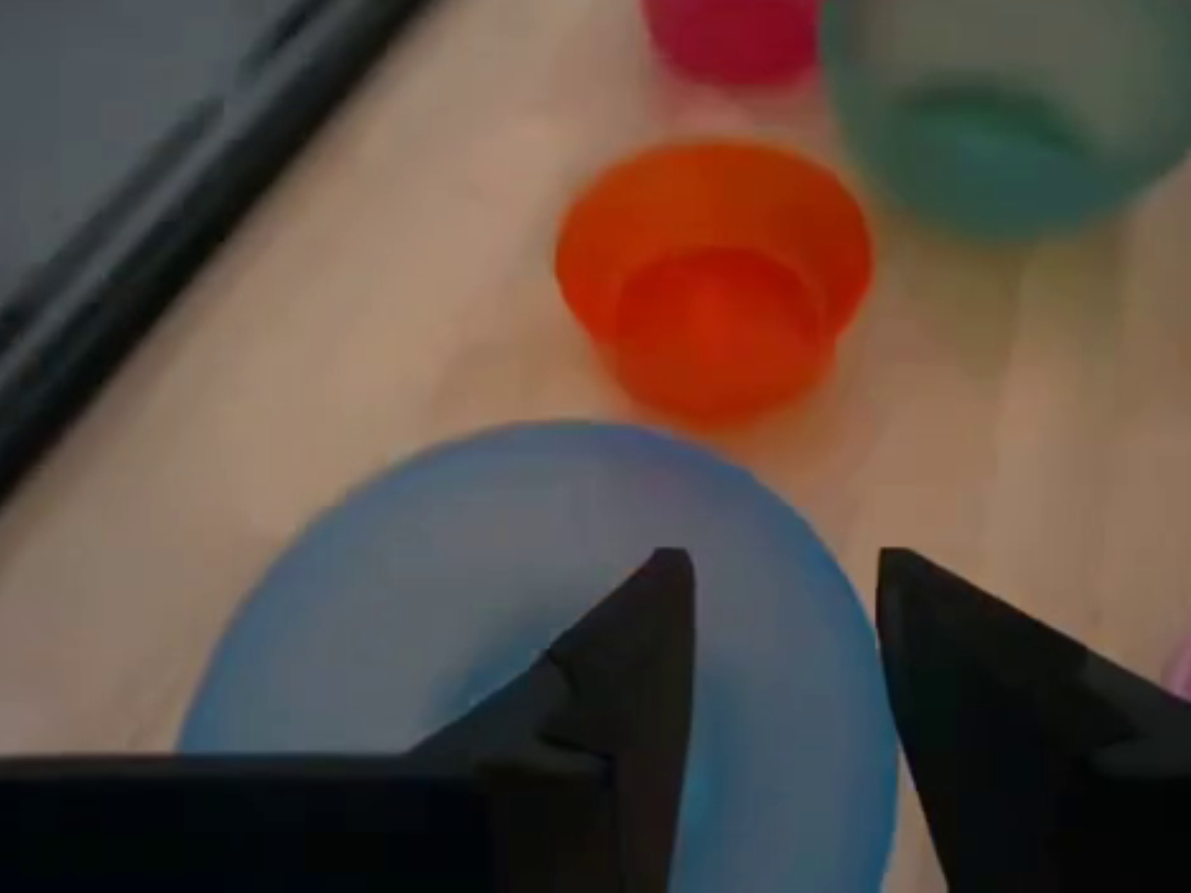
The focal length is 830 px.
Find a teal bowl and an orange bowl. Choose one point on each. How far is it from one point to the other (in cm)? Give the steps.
Teal bowl: at (1031, 90), depth ≈ 39.0 cm
Orange bowl: at (716, 240), depth ≈ 35.4 cm
Difference across the image ≈ 17.1 cm
Depth difference = 39.0 − 35.4 = 3.6 cm
Straight-line distance = √(difference across the image² + depth difference²) = √(17.1² + 3.6²) = 17.5 cm
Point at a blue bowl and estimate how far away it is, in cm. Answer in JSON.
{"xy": [421, 591], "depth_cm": 21.6}
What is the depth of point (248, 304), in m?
0.348
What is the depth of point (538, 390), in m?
0.326
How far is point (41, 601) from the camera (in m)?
0.283
